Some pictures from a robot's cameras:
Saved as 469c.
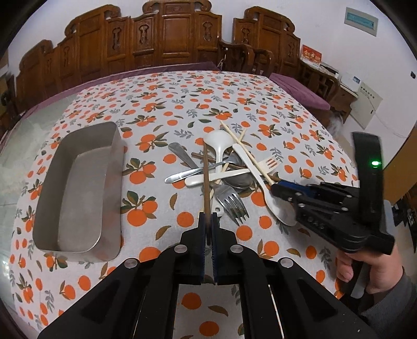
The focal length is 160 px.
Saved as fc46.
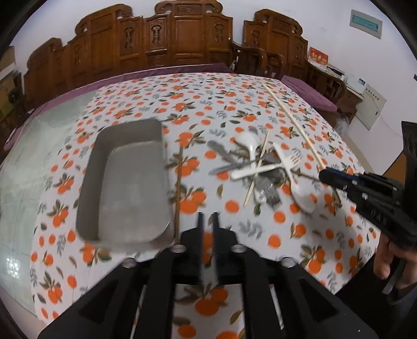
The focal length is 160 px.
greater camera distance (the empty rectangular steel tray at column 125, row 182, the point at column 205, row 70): The point at column 205, row 70.
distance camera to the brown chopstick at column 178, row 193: 23.6 cm.
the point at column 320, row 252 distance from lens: 18.6 cm.
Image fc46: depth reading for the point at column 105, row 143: 25.3 cm.
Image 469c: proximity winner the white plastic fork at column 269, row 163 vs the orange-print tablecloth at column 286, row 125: The white plastic fork.
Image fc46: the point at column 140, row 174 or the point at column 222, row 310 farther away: The point at column 140, row 174.
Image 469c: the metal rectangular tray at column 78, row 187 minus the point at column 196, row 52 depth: -75.3 cm.
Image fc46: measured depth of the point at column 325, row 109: 84.3 cm.
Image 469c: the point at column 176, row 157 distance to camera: 25.6 cm.
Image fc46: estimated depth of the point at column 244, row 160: 28.7 cm.
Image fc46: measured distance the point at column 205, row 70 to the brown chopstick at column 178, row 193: 103.6 cm.
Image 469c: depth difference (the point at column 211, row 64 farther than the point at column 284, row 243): 79.9 cm.
